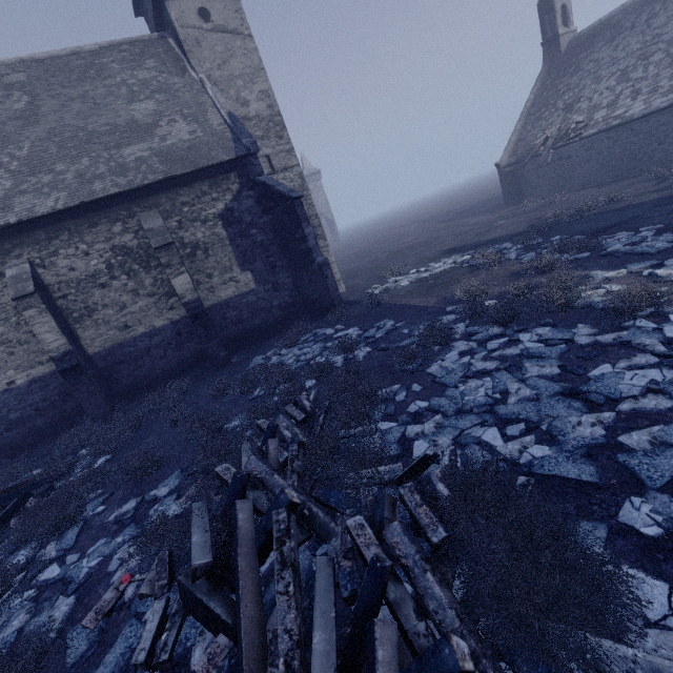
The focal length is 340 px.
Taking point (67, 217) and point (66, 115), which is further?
point (66, 115)

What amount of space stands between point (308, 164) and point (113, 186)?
69702 mm

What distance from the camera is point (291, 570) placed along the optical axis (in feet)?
10.7

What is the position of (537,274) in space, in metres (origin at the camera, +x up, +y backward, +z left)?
(1.76, -9.65, -5.77)

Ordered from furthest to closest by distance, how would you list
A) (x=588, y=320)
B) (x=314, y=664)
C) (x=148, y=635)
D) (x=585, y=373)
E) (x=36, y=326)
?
(x=36, y=326)
(x=588, y=320)
(x=585, y=373)
(x=148, y=635)
(x=314, y=664)

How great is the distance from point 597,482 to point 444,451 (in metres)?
1.58

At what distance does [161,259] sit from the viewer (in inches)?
456

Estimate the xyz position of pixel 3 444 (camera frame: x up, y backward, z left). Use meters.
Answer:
(-3.70, -11.55, 11.42)

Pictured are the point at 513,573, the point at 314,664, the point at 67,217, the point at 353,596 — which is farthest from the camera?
the point at 67,217

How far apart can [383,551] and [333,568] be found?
1.81ft

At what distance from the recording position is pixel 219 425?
722 cm

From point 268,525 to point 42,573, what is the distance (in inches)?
168

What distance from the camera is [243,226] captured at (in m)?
13.5

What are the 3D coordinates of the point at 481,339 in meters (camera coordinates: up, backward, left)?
(-0.06, -7.09, -3.04)

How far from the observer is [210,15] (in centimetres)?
1393

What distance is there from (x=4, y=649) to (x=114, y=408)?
928 centimetres

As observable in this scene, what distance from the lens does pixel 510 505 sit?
3.26 m

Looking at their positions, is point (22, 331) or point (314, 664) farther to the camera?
point (22, 331)

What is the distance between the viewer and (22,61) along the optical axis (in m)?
12.9

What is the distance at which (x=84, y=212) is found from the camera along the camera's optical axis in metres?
11.5

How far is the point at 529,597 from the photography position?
2.54 meters

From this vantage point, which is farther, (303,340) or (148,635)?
(303,340)

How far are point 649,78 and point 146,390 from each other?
28.2 meters
